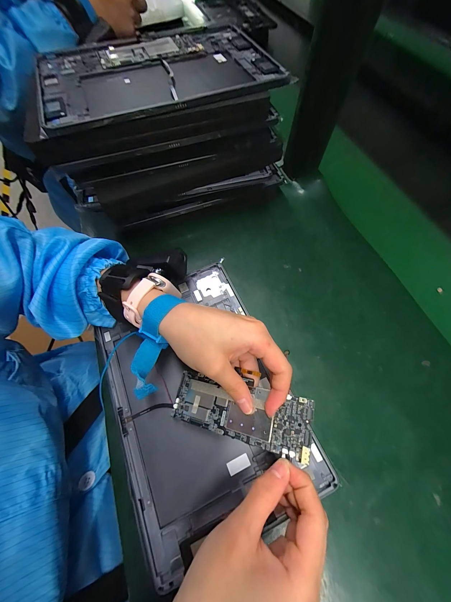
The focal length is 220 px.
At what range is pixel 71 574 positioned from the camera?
0.771 ft

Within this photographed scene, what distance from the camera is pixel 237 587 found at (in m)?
0.123

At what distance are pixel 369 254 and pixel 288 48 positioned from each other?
2.618ft

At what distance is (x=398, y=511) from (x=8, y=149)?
0.971 m

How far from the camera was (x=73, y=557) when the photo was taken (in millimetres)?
241

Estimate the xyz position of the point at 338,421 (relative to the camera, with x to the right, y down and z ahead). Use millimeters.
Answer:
(118, 125, 229)

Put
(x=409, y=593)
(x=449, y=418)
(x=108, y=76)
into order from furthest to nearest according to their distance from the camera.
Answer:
1. (x=108, y=76)
2. (x=449, y=418)
3. (x=409, y=593)

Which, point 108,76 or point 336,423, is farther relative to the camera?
point 108,76

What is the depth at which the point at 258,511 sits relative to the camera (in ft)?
0.467

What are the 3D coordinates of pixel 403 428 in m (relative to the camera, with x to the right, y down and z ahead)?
(0.183, 0.130, 0.226)

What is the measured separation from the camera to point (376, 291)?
28.9 centimetres

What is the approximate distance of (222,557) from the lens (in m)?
0.132

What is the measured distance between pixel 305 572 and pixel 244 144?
1.233 ft

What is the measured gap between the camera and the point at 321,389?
24.0cm

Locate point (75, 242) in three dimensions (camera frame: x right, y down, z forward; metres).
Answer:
(-0.161, -0.062, 0.237)

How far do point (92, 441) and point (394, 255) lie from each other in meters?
0.599

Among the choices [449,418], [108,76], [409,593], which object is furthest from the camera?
[108,76]

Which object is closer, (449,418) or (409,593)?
(409,593)

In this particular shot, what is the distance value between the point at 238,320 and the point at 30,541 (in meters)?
0.239

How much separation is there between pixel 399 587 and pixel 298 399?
0.569ft

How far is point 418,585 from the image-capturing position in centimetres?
18.0

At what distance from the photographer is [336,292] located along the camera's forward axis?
29.1 cm

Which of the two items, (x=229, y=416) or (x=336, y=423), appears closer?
(x=229, y=416)
